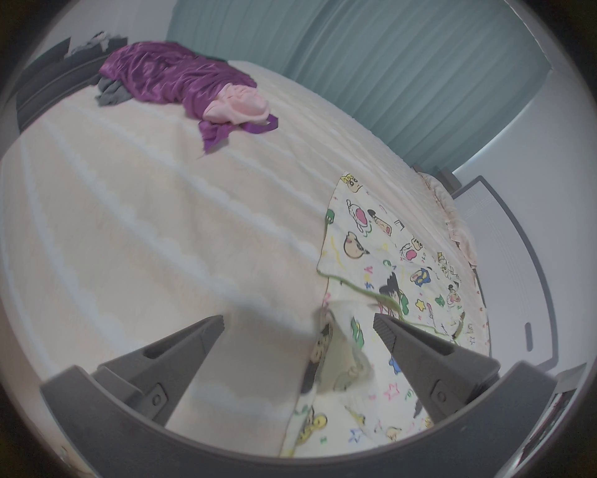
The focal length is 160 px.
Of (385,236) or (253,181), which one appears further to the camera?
(385,236)

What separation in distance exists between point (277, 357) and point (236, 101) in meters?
0.34

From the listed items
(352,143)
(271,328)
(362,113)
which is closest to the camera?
(271,328)

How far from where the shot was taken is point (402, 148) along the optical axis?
3.992 ft

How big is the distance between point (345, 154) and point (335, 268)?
0.34 m

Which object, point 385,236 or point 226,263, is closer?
point 226,263

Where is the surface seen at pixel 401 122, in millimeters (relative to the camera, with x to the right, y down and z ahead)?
(890, -997, 1044)

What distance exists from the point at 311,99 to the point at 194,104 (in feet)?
2.25

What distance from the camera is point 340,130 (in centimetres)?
50.6

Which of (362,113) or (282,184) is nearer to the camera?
(282,184)

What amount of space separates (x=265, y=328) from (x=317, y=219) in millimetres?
141

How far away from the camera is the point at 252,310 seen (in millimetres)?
120

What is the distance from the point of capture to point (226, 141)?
204 mm

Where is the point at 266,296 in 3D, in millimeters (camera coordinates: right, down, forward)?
(-26, 48, 131)

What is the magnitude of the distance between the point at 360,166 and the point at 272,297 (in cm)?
40.0

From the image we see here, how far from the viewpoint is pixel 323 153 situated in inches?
12.63

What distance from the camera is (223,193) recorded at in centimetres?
16.1

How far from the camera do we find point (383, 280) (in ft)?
0.59

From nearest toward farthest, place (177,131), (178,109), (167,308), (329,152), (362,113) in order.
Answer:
(167,308) < (177,131) < (178,109) < (329,152) < (362,113)

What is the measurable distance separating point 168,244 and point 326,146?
1.219 feet

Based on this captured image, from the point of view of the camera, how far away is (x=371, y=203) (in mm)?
301

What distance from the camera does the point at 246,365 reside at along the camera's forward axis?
0.10 metres

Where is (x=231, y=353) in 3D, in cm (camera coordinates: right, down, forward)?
(-4.7, 8.2, 9.6)
